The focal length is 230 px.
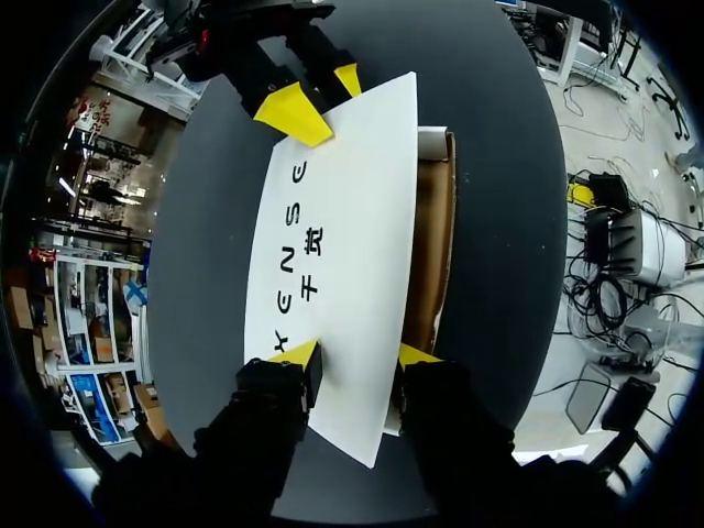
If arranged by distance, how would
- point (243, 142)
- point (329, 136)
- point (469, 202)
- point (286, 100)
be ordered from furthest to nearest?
1. point (243, 142)
2. point (469, 202)
3. point (329, 136)
4. point (286, 100)

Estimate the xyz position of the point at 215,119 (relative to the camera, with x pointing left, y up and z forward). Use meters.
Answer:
(0.264, 0.264, 0.324)

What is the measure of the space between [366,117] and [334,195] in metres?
0.047

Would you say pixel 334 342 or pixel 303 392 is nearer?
pixel 303 392

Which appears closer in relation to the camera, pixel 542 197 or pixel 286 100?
pixel 286 100

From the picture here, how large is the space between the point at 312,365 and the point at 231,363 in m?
0.209

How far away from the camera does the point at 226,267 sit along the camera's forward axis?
0.804 ft

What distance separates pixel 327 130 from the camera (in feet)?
0.376

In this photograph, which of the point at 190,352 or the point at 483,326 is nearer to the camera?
the point at 483,326

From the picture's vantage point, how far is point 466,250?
146mm

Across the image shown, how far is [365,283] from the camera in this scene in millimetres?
95

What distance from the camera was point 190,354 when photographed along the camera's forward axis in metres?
0.281

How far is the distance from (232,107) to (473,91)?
37.0cm

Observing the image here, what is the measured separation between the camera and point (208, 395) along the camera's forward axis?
0.848ft

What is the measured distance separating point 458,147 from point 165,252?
0.497 metres

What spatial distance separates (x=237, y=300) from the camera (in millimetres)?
232

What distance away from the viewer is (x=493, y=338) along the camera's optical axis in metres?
0.132

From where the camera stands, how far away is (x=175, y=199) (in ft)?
1.147

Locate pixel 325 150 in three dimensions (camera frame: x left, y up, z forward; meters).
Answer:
(0.017, 0.063, 0.124)

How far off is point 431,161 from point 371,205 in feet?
0.254

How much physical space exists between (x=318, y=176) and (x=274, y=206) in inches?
1.85

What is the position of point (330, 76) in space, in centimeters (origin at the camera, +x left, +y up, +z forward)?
(1.4, 11.1, 10.9)

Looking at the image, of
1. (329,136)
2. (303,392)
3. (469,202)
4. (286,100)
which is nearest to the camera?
(303,392)
